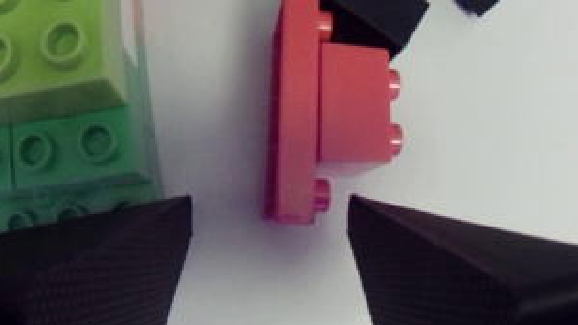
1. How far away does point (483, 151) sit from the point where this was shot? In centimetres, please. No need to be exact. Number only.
15
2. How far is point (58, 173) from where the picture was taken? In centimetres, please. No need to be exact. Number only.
9
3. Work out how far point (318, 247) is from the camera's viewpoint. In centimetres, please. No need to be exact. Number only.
13
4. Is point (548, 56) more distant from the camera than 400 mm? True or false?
False
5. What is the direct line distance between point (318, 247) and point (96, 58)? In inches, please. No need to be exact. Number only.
3
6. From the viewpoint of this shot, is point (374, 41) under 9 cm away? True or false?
False
